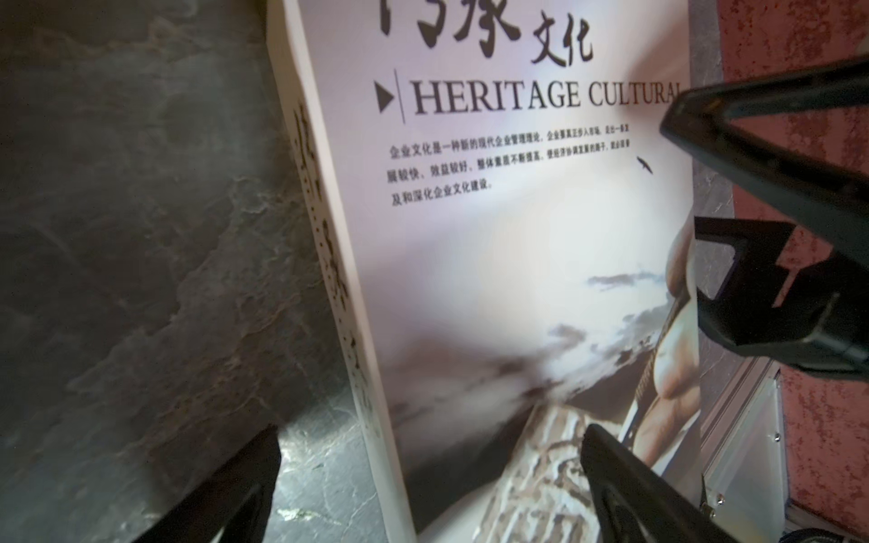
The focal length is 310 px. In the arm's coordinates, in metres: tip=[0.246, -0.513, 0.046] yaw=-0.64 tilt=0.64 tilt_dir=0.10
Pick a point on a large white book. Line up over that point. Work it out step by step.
Large white book: pixel (496, 182)
Going straight down, the gripper lands at: (428, 446)
Error right in the picture ≈ 0.018 m
Error up in the picture ≈ 0.075 m
Picture right, in the arm's axes = (cos(yaw), sin(yaw)) = (cos(-0.64), sin(-0.64)) = (0.802, -0.597)
Picture up, in the arm's axes = (-sin(yaw), cos(yaw)) = (0.597, 0.802)
Move = error right · picture right + error up · picture up = 0.018 · (0.802, -0.597) + 0.075 · (0.597, 0.802) = (0.059, 0.049) m
Goal = tip + move = (0.246, -0.513) + (0.059, 0.049) = (0.305, -0.464) m
Distance to move = √(0.059² + 0.049²) = 0.077 m
Lined up before the move (within 0.02 m)? 0.077 ≥ 0.02, so no
